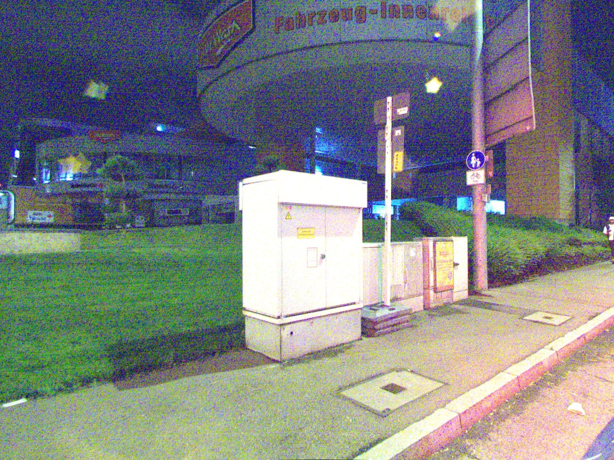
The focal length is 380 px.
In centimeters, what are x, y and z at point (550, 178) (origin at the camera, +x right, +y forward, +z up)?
(1551, 2358, 313)

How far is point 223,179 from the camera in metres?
52.8

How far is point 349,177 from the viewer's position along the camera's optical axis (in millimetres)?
4464

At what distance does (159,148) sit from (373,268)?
4894 cm

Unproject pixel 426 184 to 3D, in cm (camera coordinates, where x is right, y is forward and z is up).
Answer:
(1482, 4652, 536)

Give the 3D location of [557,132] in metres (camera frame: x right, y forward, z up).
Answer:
(15.78, 23.29, 5.88)

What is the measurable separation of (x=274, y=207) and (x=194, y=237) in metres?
7.68

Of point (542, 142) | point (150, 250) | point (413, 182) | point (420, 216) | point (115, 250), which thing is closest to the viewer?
point (115, 250)

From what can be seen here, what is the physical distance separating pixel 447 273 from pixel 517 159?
2248 centimetres

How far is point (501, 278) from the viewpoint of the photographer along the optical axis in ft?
29.9

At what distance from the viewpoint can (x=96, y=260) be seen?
6539 millimetres

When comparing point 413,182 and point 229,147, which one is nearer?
point 413,182

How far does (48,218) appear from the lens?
2200 inches

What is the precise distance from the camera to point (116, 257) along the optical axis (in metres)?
6.92

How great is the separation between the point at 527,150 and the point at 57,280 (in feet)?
88.5

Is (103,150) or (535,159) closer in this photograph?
(535,159)

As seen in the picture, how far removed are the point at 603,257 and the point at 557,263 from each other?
5.52 m

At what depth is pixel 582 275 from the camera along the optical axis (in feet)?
34.3

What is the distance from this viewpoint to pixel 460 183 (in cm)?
4308

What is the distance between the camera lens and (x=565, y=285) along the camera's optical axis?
28.3 feet

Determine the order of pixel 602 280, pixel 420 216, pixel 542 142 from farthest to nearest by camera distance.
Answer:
1. pixel 542 142
2. pixel 420 216
3. pixel 602 280

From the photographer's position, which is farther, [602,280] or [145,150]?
[145,150]

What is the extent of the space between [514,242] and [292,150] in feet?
125
